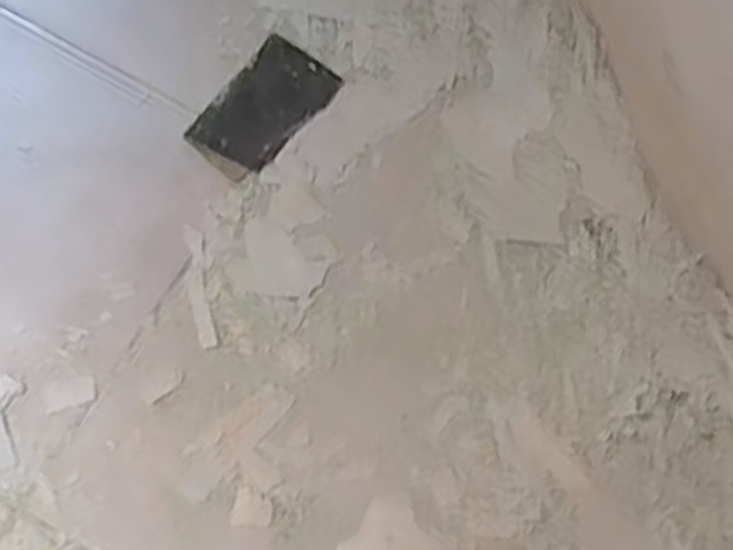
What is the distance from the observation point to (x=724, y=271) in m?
0.601

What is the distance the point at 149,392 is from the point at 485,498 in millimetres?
239

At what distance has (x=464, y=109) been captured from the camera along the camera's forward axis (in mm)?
677

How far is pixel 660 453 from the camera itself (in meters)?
0.578

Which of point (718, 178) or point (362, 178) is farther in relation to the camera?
point (362, 178)

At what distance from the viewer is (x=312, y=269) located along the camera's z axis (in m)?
0.635

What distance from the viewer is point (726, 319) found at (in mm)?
594

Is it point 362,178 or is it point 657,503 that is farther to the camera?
point 362,178

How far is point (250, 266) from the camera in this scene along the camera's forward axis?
0.632m

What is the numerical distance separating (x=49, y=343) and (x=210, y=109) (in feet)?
0.673

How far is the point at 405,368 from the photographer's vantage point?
616mm

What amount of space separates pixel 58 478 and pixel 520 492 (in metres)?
0.306

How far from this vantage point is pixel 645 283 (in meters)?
0.616

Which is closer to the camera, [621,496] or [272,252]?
[621,496]

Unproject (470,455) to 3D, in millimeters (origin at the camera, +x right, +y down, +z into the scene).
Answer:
(70, 122, 592)

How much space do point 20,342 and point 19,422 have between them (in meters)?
0.056

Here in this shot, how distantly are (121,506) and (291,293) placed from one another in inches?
7.08

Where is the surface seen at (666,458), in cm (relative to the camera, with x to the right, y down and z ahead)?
(19.9, 12.2, 57.7)

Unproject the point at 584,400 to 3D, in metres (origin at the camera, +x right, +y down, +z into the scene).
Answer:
(0.149, 0.085, 0.597)

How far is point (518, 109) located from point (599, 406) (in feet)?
0.756

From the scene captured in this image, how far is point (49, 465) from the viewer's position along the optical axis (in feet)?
1.965
